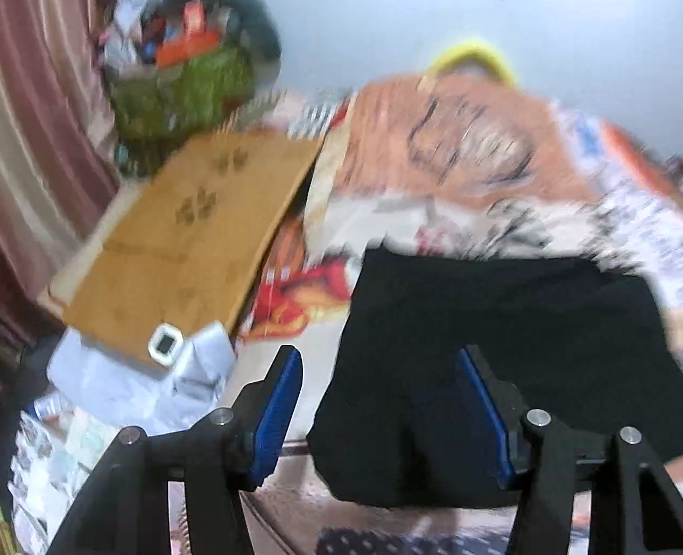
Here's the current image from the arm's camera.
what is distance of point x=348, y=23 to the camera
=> ~42.5 inches.
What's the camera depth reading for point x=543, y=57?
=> ~37.1 inches.
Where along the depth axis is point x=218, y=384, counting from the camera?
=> ~13.6 inches.
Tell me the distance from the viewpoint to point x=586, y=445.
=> ~2.2 inches.
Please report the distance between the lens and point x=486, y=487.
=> ~6.3 inches.
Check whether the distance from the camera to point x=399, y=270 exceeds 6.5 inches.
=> Yes.
